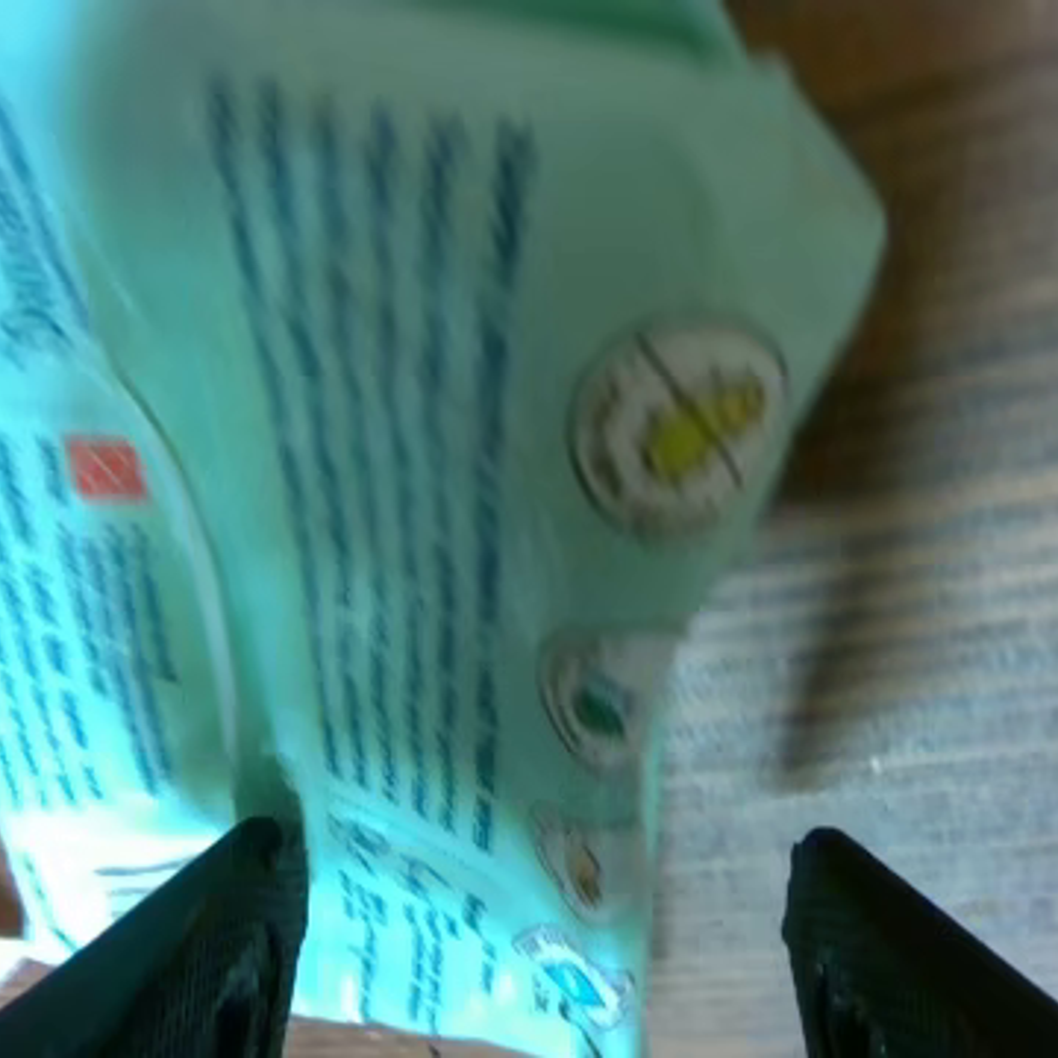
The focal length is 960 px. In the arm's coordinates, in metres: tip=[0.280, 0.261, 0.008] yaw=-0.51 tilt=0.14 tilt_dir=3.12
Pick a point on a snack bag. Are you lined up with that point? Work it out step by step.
Snack bag: pixel (354, 292)
Going straight down, the gripper lands at: (549, 867)
Gap right in the image: about -0.016 m
Gap up in the image: about 0.057 m
Image right, in the arm's axes = (cos(yaw), sin(yaw)) = (cos(-0.51), sin(-0.51)) = (0.873, -0.488)
Image up, in the arm's axes = (-sin(yaw), cos(yaw)) = (0.488, 0.873)
Move = gap right * image right + gap up * image up = -0.016 * (0.873, -0.488) + 0.057 * (0.488, 0.873) = (0.014, 0.058) m
Target = tip + move = (0.280, 0.261) + (0.014, 0.058) = (0.294, 0.319) m
Length of the move = sqrt(0.014^2 + 0.058^2) = 0.060 m
Lined up (within 0.02 m)? 0.060 >= 0.02, so no
